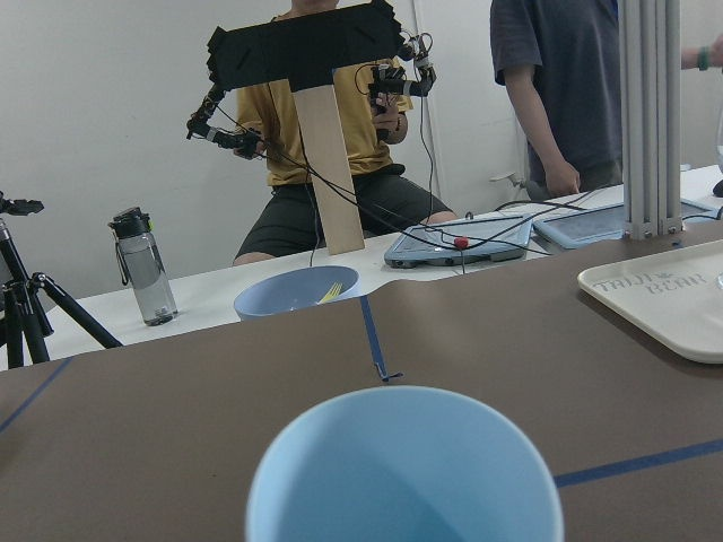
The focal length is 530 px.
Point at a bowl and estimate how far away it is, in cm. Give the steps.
Location: (292, 290)
Opposite edges: (234, 303), (359, 275)
Apparent size = sqrt((359 - 234)**2 + (303 - 275)**2) = 128 px
True size ~ 19.6 cm
Distance from the camera = focal length * true size / apparent size = 530 * 19.6 / 128 = 81.2 cm
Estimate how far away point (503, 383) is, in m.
0.448
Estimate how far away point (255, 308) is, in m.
0.823
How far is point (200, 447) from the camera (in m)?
0.445
